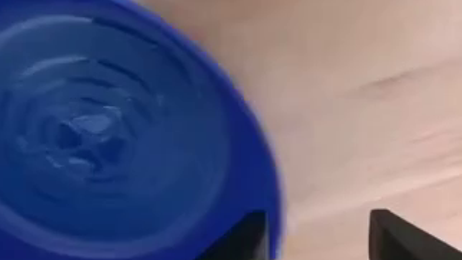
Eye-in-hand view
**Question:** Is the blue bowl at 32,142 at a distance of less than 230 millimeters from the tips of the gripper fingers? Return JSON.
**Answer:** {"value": true}

